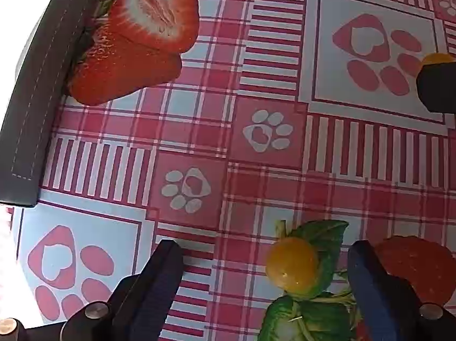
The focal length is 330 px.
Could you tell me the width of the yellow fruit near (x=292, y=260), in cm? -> 1.9 centimeters
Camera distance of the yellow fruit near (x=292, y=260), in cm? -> 11.6 centimeters
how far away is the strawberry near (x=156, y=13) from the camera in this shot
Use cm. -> 14.7 centimeters
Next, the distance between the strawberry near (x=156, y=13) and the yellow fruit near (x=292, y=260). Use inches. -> 5.2 inches
